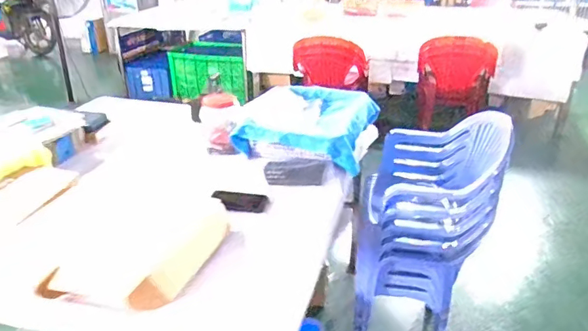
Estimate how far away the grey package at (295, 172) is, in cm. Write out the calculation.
Edge pixels: (263, 172), (325, 172)
Real size ≈ 18.4 cm
Apparent size = 325 - 263 = 62 px
Focal length ≈ 480 px
Depth = focal length · real size / apparent size = 480 · 18.4 / 62 = 142.5 cm
